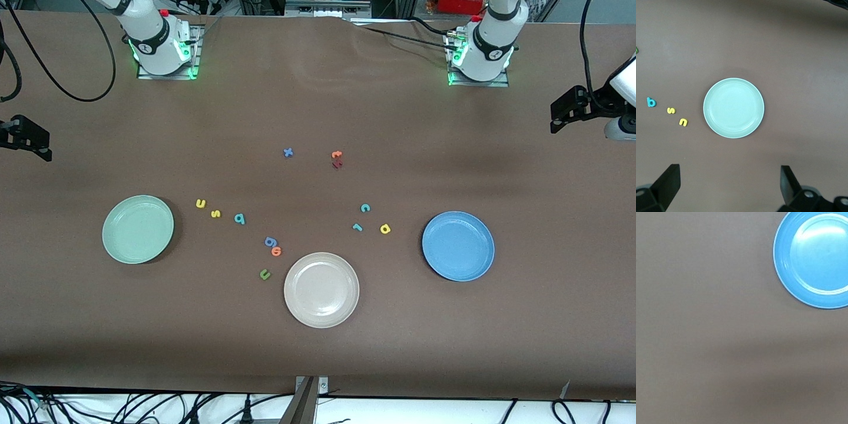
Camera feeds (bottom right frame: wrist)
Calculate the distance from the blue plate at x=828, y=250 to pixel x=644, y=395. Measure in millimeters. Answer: 445 mm.
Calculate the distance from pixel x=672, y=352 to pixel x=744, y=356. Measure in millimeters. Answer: 136 mm.
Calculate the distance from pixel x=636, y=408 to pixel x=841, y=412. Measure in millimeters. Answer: 399 mm.
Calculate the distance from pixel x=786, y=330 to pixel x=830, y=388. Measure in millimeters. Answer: 141 mm.
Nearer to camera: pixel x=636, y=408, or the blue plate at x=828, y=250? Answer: The blue plate at x=828, y=250.
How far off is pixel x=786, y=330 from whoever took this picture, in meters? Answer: 0.603 m.
